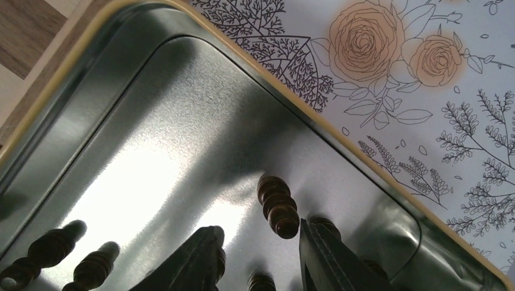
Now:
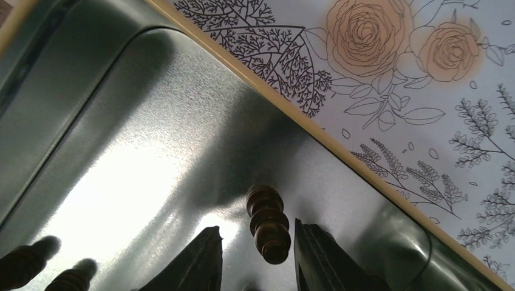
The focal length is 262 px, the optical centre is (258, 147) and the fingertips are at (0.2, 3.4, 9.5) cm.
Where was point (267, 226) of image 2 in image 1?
[279, 208]
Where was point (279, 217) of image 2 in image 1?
[288, 200]
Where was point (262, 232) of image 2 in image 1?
[275, 213]
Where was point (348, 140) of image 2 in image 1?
[348, 137]
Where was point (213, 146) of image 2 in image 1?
[229, 141]
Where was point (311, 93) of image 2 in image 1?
[315, 94]
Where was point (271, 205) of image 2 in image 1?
[280, 192]
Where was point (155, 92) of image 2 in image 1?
[178, 92]
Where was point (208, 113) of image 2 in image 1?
[225, 111]
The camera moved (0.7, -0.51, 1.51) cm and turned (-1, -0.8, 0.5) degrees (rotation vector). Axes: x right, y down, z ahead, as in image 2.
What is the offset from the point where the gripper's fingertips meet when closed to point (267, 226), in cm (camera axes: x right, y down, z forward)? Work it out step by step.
In image 1: (279, 208)
Lens distortion: small
Corrected for the turn = (279, 208) rotated by (1, 0.8, -0.5) degrees = (283, 203)
Disparity in y = 203 - 226 = -23 px
Pixels from centre = 203 - 147 = 56 px
Depth = (focal length · move down - pixels from centre · move ahead) / disparity = (262 · (-0.51) - 56 · 1.51) / (-23) = (-133.62 - 84.56) / (-23) = -218.18 / (-23) = 9.5 cm
Right of the camera = (x - centre x) · depth / focal length = (267 - 258) · 9.5 / 262 = 0.3 cm
Down from the camera = (y - centre y) · depth / focal length = (226 - 147) · 9.5 / 262 = 2.9 cm
Offset = (right, down, depth) - fingertips = (0.3, 2.9, 9.5) - (0.2, 3.4, 9.5) = (0.1, -0.5, 0.0) cm
Would closing now pinch that exact spot? yes
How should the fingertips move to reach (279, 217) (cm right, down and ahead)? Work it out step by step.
In image 1: (288, 200)
Lens distortion: small
Corrected for the turn = (288, 200) rotated by (1, 0.8, -0.5) degrees = (292, 195)
Disparity in y = 195 - 217 = -22 px
Pixels from centre = 195 - 147 = 48 px
Depth = (focal length · move down - pixels from centre · move ahead) / disparity = (262 · (-0.51) - 48 · 1.51) / (-22) = (-133.62 - 72.48) / (-22) = -206.1 / (-22) = 9.4 cm
Right of the camera = (x - centre x) · depth / focal length = (279 - 258) · 9.4 / 262 = 0.8 cm
Down from the camera = (y - centre y) · depth / focal length = (217 - 147) · 9.4 / 262 = 2.5 cm
Offset = (right, down, depth) - fingertips = (0.8, 2.5, 9.4) - (0.2, 3.4, 9.5) = (0.6, -0.9, -0.1) cm
Would closing now pinch that exact spot? yes
